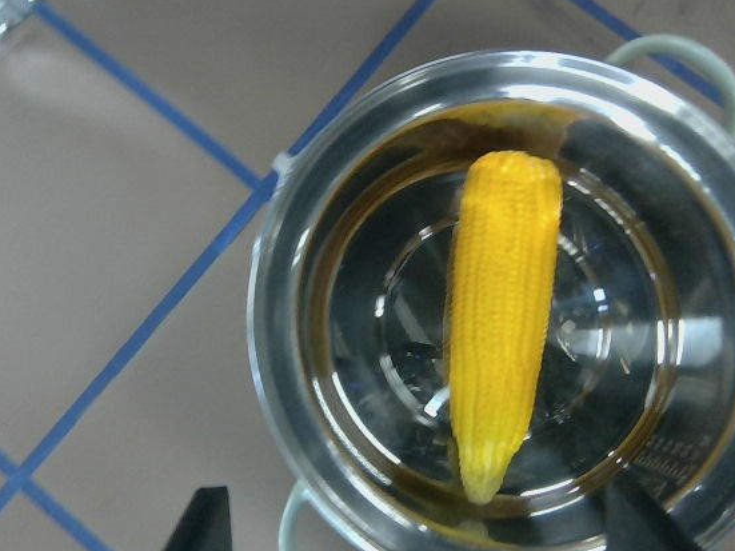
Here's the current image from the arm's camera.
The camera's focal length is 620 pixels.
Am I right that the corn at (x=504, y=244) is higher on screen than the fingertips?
Yes.
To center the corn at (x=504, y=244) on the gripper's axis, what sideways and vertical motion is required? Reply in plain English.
To point right at the corn, I need to shift 5.4 cm to the right and 5.8 cm up.
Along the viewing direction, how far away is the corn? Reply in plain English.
In this image, the depth of the corn is roughly 29.4 cm.
